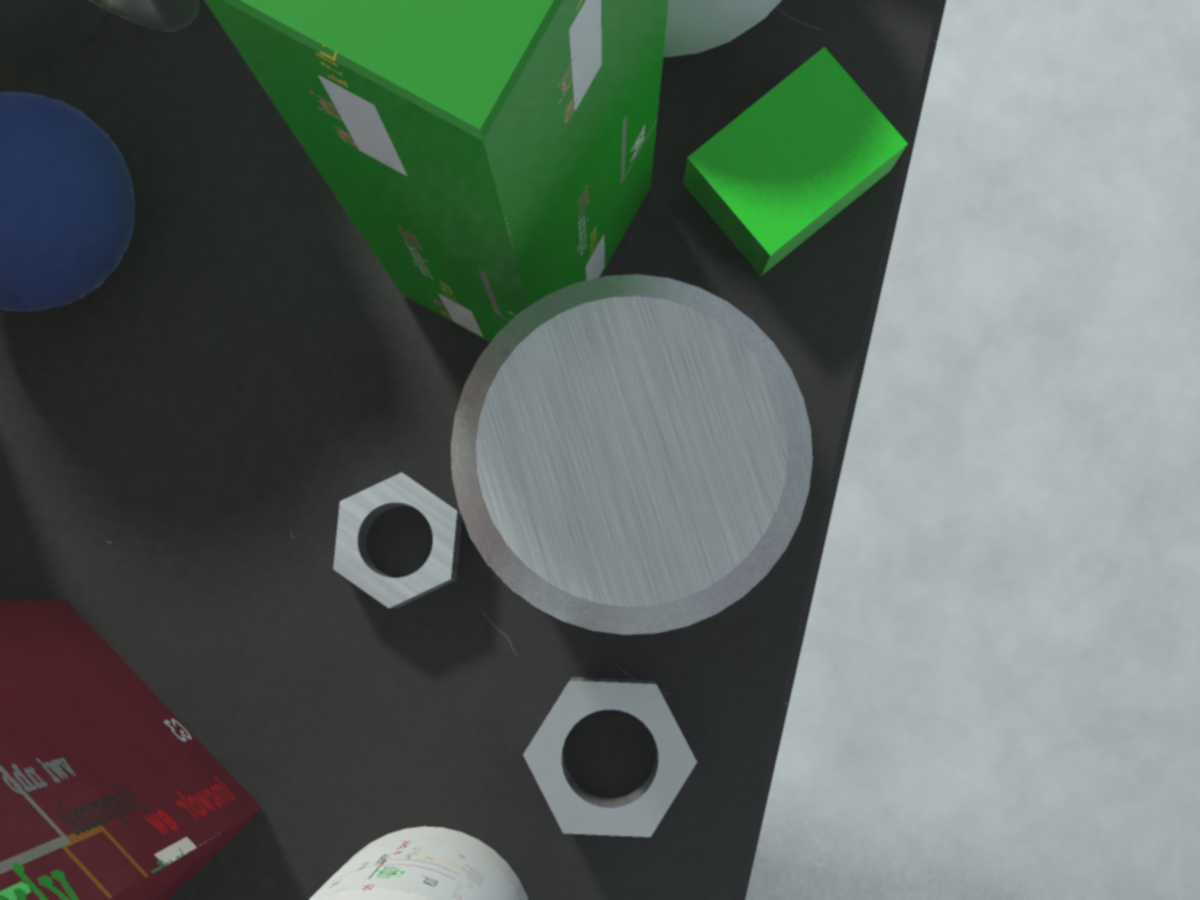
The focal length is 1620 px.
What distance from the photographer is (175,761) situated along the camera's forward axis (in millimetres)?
335

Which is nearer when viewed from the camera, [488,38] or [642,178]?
[488,38]

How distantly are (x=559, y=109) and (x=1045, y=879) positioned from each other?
851 mm

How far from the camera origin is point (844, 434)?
0.369 m

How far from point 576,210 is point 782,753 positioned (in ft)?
2.417

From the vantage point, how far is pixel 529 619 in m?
0.365

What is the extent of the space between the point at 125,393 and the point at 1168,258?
2.585 ft

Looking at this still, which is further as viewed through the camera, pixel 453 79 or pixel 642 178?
pixel 642 178

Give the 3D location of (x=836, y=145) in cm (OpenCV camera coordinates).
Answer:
(5.1, -6.6, 35.2)

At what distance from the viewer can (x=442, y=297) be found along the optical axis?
33.8 centimetres

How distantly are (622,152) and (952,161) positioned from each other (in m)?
0.752

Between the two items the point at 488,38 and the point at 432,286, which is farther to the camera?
the point at 432,286

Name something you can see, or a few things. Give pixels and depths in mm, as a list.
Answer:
- can (631,454): 233 mm
- block (792,161): 352 mm

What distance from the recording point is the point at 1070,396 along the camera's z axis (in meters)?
0.994

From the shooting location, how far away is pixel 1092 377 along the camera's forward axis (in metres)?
0.995

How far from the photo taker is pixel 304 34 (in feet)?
0.606

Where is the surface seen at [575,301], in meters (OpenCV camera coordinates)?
(-0.004, -0.022, 0.237)

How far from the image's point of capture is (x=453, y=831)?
359mm
